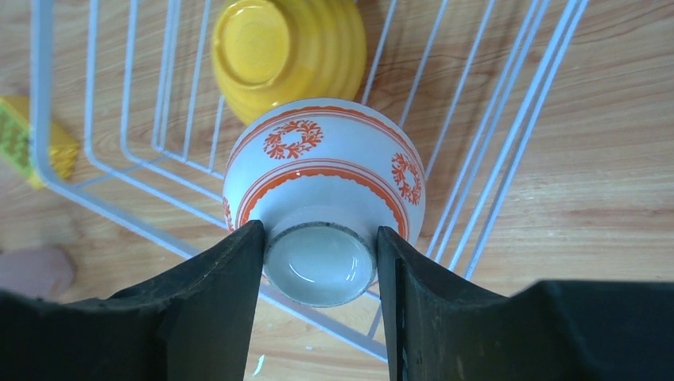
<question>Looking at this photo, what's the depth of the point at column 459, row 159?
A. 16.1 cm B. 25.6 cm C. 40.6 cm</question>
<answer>B</answer>
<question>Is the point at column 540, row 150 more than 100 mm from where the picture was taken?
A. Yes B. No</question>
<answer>A</answer>
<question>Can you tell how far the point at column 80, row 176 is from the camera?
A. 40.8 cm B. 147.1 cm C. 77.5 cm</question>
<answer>A</answer>
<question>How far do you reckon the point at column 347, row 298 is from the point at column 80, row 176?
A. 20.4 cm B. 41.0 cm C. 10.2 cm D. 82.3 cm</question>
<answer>B</answer>
